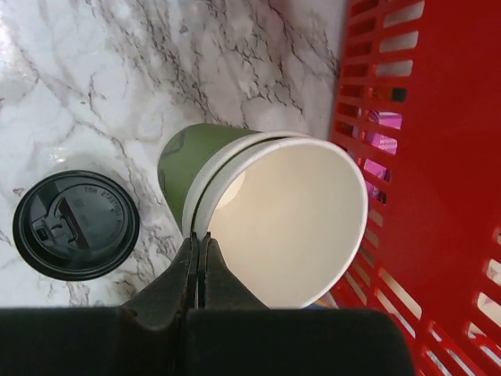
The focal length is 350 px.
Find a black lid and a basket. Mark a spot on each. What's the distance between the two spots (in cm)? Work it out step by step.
Black lid: at (75, 222), depth ≈ 28.3 cm
Basket: at (422, 44), depth ≈ 18.5 cm
Offset across the image ≈ 24.5 cm
Depth offset = 28.3 − 18.5 = 9.8 cm
Total distance = √(offset across the image² + depth offset²) = √(24.5² + 9.8²) = 26.4 cm
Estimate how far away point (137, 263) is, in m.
0.322
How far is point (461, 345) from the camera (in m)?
0.159
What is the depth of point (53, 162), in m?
0.282
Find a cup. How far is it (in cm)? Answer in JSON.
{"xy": [279, 196], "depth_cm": 21.6}
